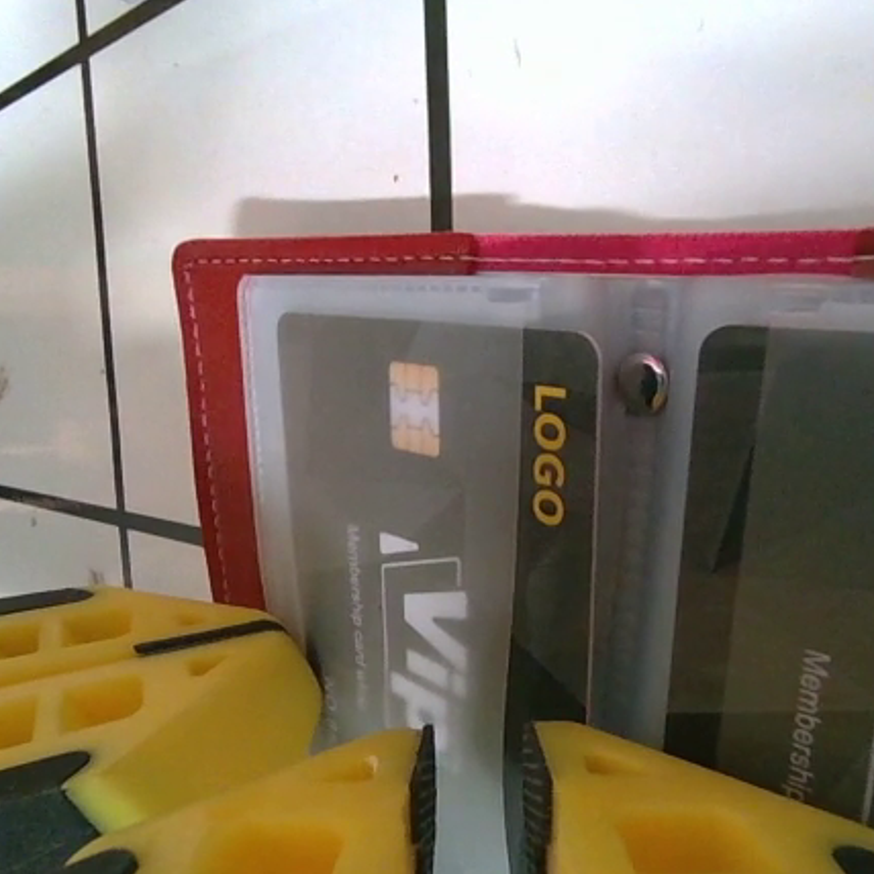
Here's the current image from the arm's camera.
Suppose the metal stud gets bumped leftward in the photo. Does that move it toward the centre?

Yes

If you number the objects in this photo along a horizontal line so that the dark card @ column 421, row 482 gets a smaller number than the metal stud, do you start counting from the left or right?

Left

